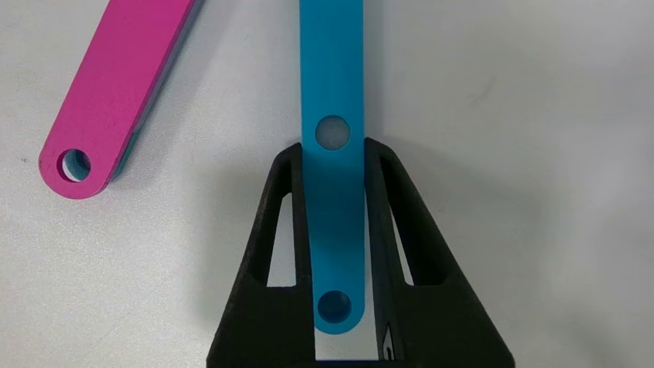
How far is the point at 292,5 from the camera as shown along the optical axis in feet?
0.406

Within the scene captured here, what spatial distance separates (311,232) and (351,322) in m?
0.029

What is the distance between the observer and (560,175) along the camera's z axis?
0.134m

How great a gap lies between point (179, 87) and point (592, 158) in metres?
0.128

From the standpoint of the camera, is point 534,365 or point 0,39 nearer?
point 0,39

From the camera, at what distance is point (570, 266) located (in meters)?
0.137

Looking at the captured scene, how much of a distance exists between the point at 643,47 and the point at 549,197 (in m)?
0.053

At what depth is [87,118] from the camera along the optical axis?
10.9 centimetres

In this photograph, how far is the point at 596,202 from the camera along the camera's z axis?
5.36 inches

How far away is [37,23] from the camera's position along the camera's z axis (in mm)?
119

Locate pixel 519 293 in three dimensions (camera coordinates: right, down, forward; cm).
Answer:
(6.0, 3.4, 13.7)

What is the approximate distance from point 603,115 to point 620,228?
0.036 m

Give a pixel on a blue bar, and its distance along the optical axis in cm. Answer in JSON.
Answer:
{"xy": [333, 67], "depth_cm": 11.6}

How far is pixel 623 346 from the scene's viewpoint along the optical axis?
5.57 inches

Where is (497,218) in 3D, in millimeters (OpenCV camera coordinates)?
(52, 11, 134)

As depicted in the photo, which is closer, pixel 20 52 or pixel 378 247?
pixel 378 247

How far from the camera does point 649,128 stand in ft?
0.443
